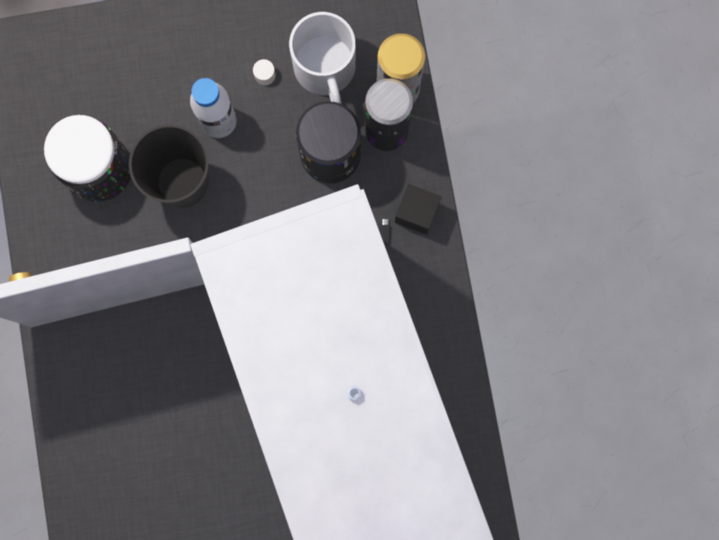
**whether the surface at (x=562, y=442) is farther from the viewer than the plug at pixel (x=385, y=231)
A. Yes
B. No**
A. Yes

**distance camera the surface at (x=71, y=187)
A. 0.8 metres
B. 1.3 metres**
B. 1.3 metres

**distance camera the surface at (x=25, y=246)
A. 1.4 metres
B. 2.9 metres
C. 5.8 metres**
A. 1.4 metres

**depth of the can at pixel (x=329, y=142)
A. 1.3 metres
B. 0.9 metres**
A. 1.3 metres

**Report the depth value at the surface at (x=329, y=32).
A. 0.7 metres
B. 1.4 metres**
B. 1.4 metres

